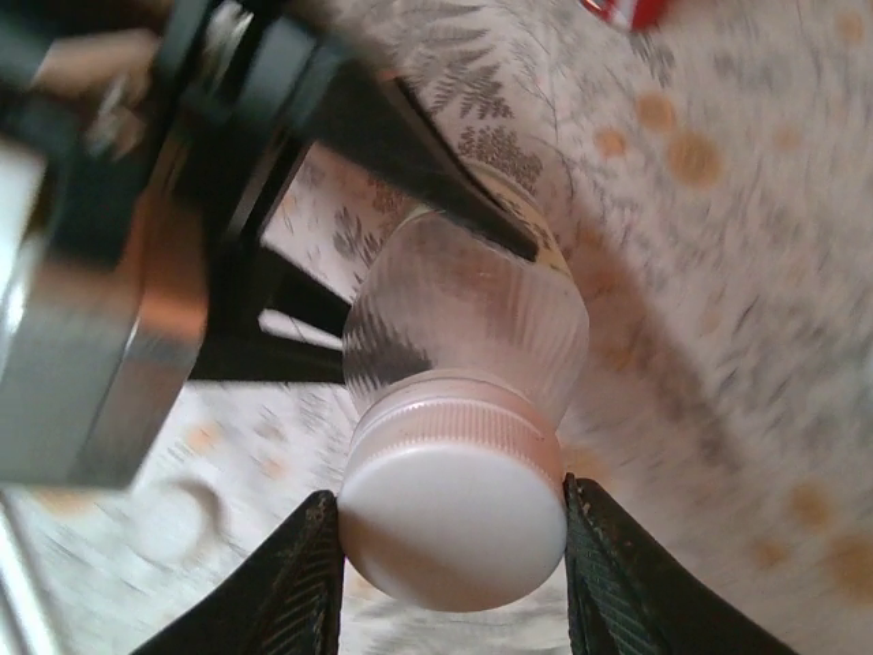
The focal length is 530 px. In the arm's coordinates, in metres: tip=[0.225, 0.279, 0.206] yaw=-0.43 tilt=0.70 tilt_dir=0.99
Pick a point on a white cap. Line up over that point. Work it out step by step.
White cap: at (453, 524)
Going straight down, the gripper lands at: (449, 510)
Gap right in the image ≈ -0.001 m
Gap up in the image ≈ 0.000 m
Image right, in the arm's axes = (cos(yaw), sin(yaw)) = (cos(-0.43), sin(-0.43)) = (0.909, -0.417)
Image up, in the arm's axes = (-sin(yaw), cos(yaw)) = (0.417, 0.909)
Move = gap right * image right + gap up * image up = -0.001 * (0.909, -0.417) + 0.000 * (0.417, 0.909) = (-0.001, 0.000) m
Goal = tip + move = (0.225, 0.279) + (-0.001, 0.000) = (0.224, 0.279) m
Distance to move = sqrt((-0.001)^2 + 0.000^2) = 0.001 m
Lined up already (within 0.02 m)? 0.001 < 0.02, so yes
